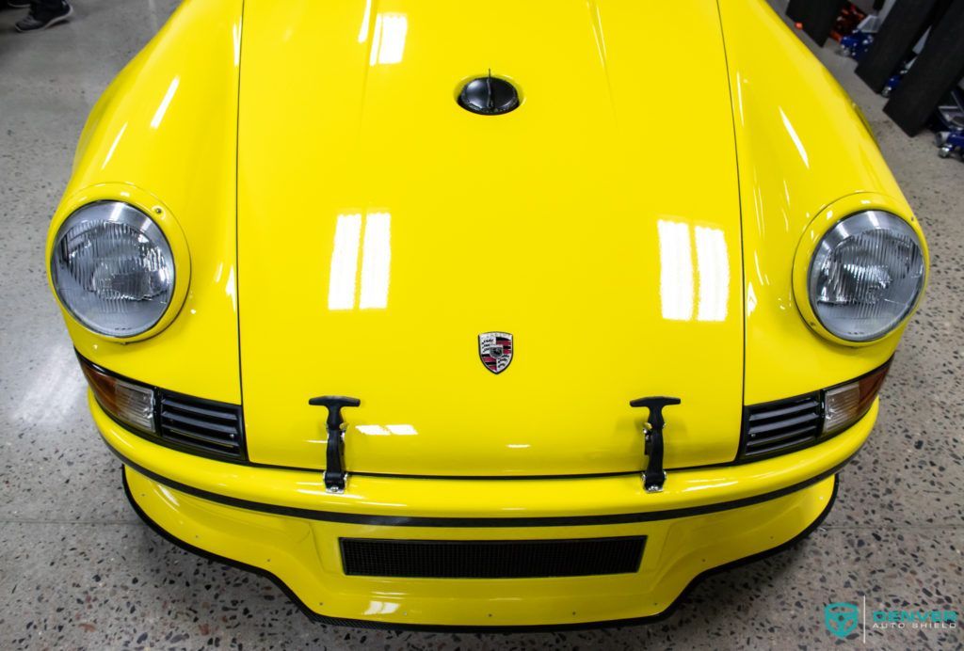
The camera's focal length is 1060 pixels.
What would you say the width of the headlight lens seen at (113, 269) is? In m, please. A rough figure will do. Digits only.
0.2
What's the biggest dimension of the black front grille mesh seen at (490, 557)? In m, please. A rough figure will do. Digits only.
0.5
